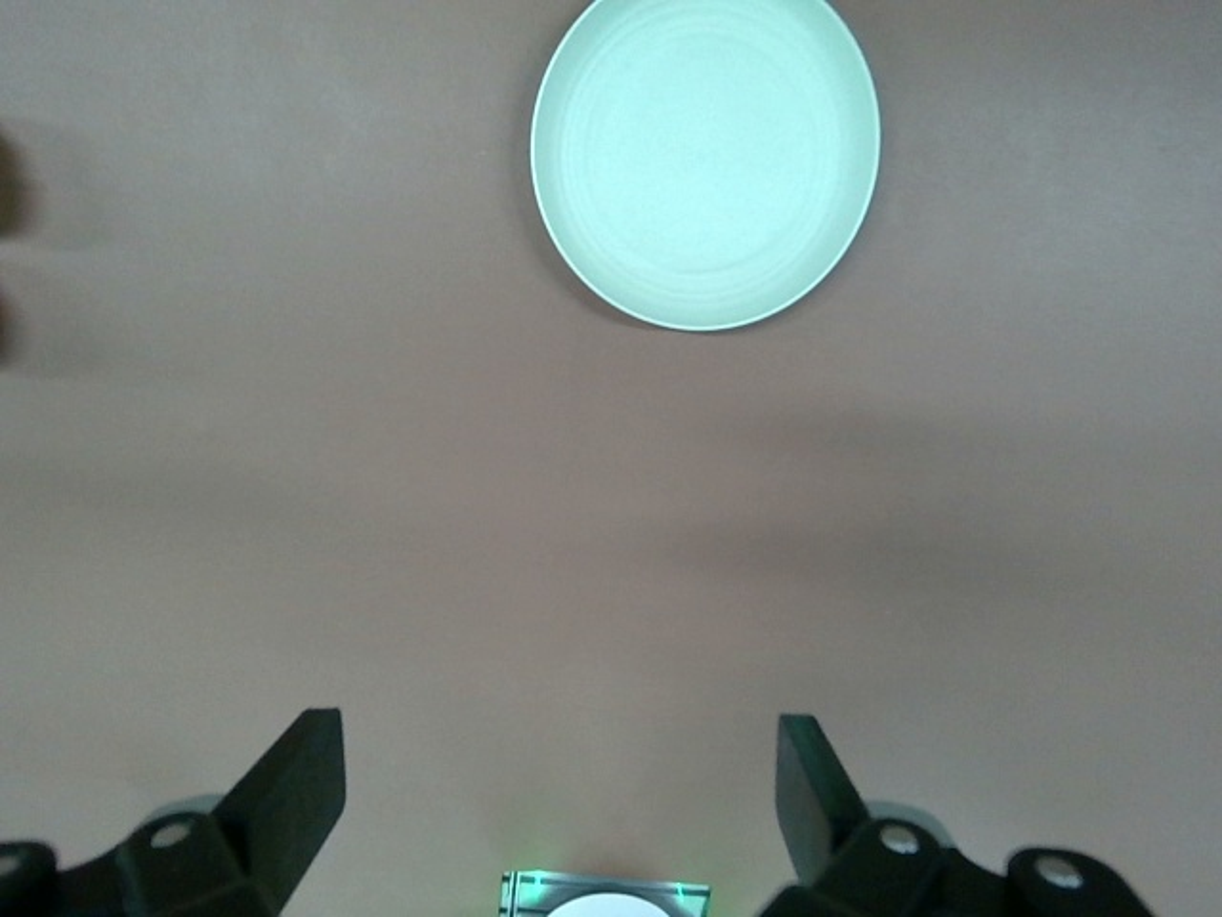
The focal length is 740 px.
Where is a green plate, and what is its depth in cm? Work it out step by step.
Position in the image: (707, 128)
Opposite edges: (531, 165), (877, 165)
Apparent size = 877 − 531 = 346 px
True size ≈ 22.9 cm
Distance = focal length × true size ÷ apparent size = 740 × 22.9 ÷ 346 = 49.0 cm
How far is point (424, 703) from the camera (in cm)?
62.6
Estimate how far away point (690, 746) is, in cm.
64.2
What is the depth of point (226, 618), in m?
0.600
